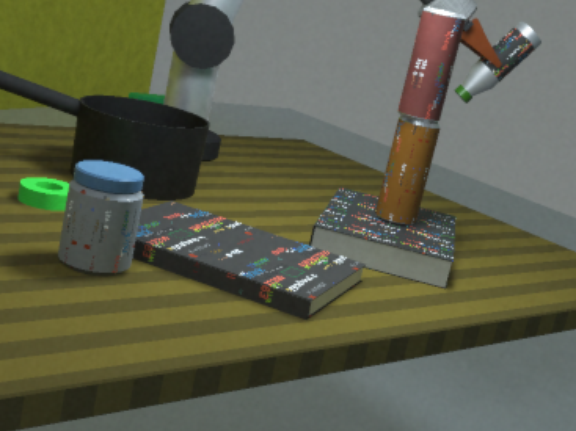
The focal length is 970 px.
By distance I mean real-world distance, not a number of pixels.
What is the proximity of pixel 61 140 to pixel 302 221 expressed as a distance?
0.40m

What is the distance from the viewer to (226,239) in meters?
1.05

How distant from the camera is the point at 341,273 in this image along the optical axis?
101.8cm

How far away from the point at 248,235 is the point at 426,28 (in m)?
0.33

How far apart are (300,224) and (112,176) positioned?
0.40 m

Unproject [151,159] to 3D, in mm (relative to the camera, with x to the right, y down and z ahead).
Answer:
(-169, -70, 1196)

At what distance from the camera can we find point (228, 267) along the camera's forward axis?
0.96m

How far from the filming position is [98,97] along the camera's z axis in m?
1.30

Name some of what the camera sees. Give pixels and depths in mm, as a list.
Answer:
- book (244, 259): 993 mm
- jar (101, 218): 892 mm
- can (430, 65): 1158 mm

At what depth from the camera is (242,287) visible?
3.086ft

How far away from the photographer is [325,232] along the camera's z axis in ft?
3.70

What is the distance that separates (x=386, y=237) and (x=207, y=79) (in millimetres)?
465

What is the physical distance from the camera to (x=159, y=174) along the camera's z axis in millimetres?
1207

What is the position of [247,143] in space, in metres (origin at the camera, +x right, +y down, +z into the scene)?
(-0.072, -0.128, 1.709)

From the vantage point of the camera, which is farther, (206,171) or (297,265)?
(206,171)

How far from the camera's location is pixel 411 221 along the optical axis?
3.992 feet
